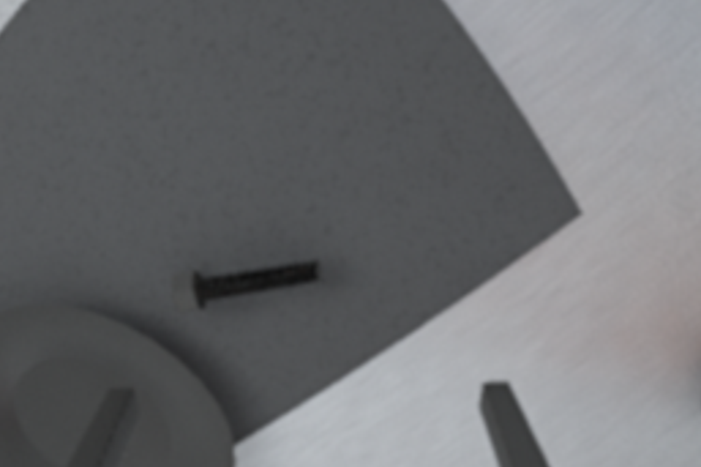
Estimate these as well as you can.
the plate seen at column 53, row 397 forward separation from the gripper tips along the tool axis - 4 inches
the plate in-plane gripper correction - left: 6 inches and down: 4 inches
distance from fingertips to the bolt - 4 inches
